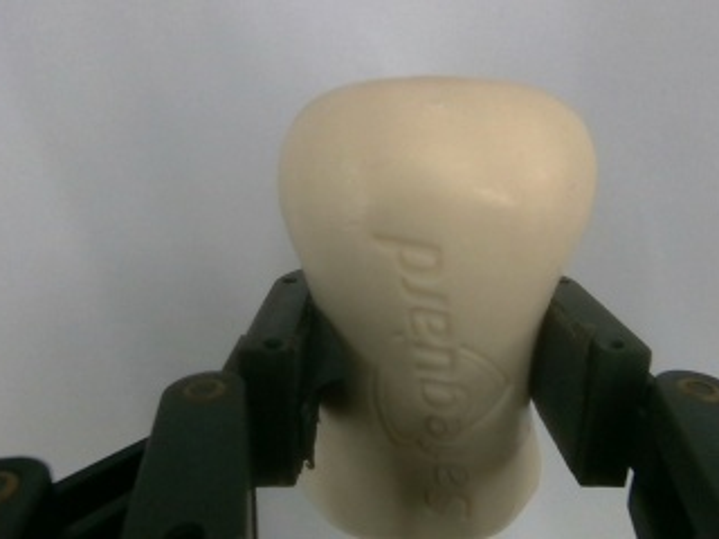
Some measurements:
The picture puts pixel 459,52 at a depth of 5.8 inches.
Checking pixel 102,254 against pixel 630,441, the farther from the camera turns out to be pixel 102,254.
Pixel 102,254 and pixel 55,138 sit about 1.5 inches from each other.
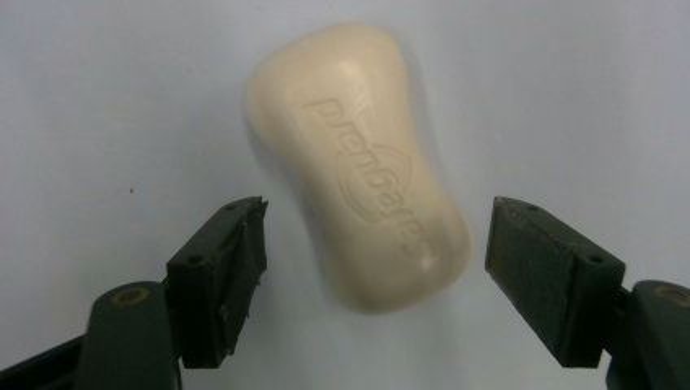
The picture puts pixel 85,25 at a depth of 4.8 inches.
Checking pixel 609,332 against pixel 272,236, the farther from the camera turns out to be pixel 272,236.
Pixel 85,25 and pixel 114,179 sit about 2.1 inches from each other.
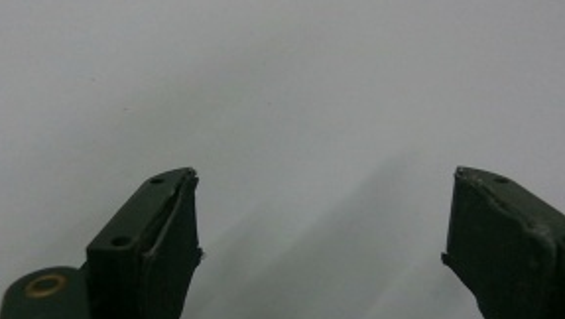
The picture puts pixel 315,83 at a depth of 7.0 inches.
Pixel 14,83 and pixel 380,81 sit about 5.7 inches from each other.
